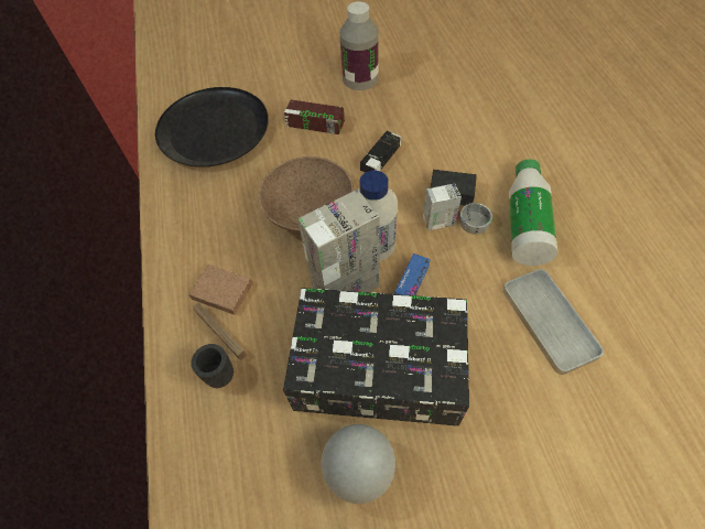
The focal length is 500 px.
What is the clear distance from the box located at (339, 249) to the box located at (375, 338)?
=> around 0.5 centimetres
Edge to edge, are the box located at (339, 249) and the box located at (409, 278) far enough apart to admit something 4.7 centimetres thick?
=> no
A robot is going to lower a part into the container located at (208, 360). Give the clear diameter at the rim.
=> around 2.6 centimetres
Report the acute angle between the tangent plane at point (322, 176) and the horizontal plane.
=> around 44°
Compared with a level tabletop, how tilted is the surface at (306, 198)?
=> around 0°
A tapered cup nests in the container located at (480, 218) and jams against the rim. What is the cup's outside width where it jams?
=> around 3.4 centimetres
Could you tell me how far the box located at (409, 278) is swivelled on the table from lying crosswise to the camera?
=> around 64°
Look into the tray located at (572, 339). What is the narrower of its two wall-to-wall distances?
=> around 5.2 centimetres
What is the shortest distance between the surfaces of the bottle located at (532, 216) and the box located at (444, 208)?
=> around 6.3 centimetres
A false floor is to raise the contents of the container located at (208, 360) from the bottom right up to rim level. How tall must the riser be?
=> around 3.4 centimetres
